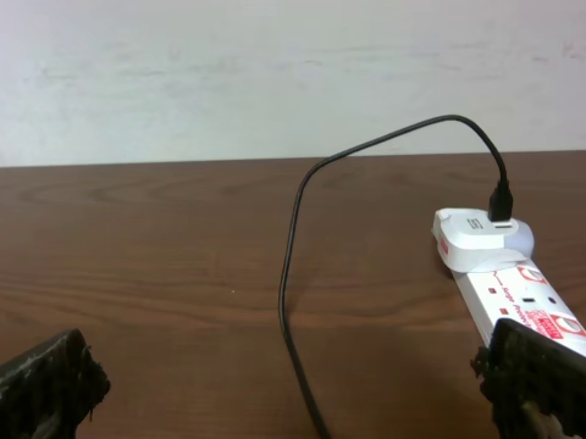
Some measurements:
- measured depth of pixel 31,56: 0.56 m
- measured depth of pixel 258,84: 0.57 m
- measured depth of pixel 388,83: 0.56 m
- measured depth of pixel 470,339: 0.29 m
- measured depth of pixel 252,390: 0.27 m
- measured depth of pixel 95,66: 0.56 m
